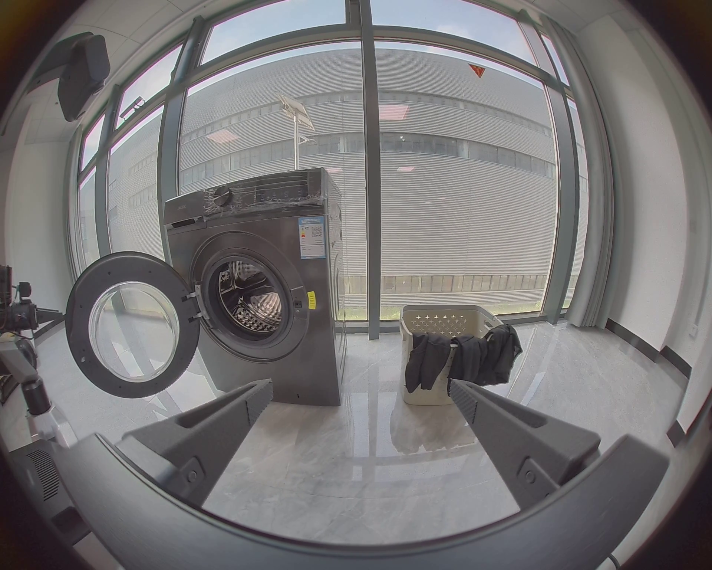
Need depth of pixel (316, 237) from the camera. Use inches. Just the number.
19.3

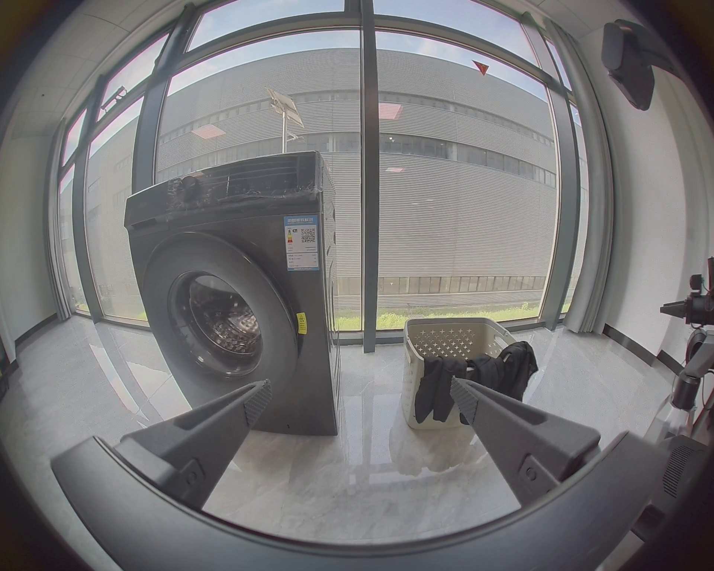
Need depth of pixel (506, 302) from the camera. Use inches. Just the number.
46.3

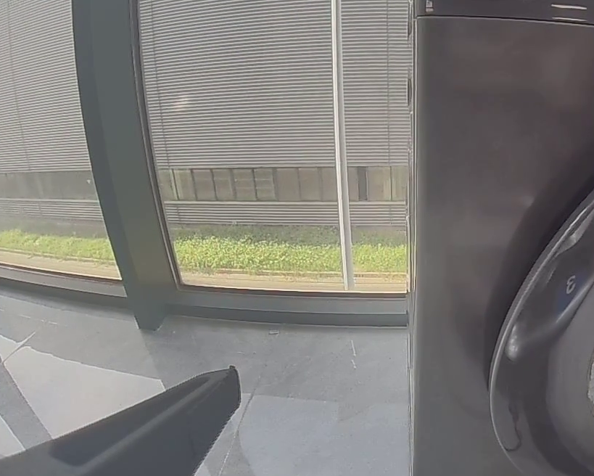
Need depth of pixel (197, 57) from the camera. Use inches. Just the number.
35.5

